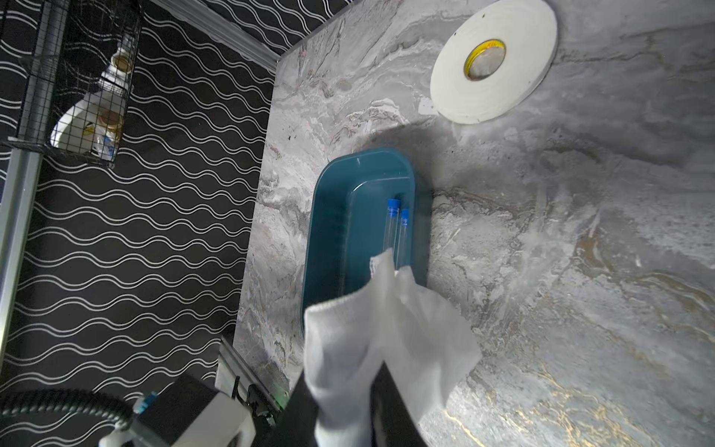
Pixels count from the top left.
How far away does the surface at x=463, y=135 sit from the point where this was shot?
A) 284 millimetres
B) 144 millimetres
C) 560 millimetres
A)

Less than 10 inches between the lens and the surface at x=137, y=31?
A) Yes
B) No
B)

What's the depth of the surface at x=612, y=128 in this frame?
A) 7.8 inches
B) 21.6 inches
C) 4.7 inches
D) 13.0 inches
A)

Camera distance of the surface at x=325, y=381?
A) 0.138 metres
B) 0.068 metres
B)

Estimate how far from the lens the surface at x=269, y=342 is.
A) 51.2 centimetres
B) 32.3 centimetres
A)

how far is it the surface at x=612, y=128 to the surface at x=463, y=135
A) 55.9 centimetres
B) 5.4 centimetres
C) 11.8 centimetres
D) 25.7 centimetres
C)

